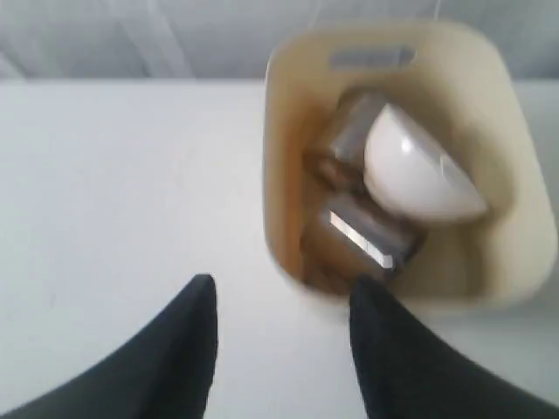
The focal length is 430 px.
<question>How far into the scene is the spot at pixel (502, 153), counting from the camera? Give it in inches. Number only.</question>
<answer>12.5</answer>
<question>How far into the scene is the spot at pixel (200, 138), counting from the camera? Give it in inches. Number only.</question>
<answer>18.8</answer>
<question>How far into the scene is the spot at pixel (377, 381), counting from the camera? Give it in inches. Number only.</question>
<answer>3.6</answer>
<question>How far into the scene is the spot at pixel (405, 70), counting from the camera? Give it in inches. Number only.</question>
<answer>15.5</answer>
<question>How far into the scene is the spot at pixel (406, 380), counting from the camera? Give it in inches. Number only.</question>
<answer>2.8</answer>
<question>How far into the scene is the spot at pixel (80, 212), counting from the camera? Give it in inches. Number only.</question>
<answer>17.6</answer>
